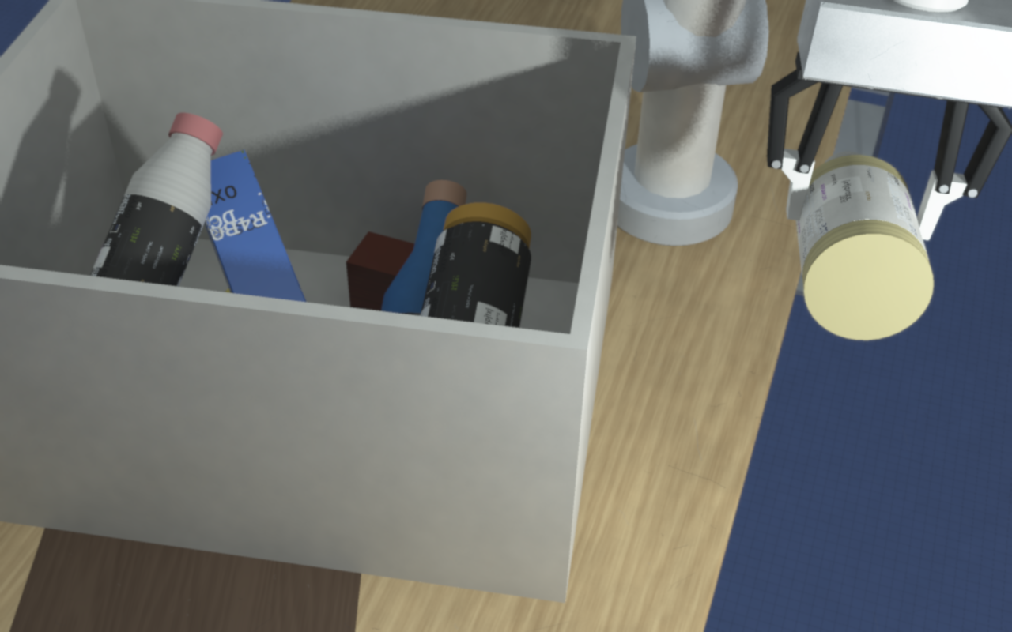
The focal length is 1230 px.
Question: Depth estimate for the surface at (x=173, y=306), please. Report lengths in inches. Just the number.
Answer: 24.7

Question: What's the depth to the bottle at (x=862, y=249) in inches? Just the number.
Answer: 24.0

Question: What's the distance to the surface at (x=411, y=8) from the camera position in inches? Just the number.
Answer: 50.1

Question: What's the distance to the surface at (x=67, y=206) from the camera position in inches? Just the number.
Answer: 34.7

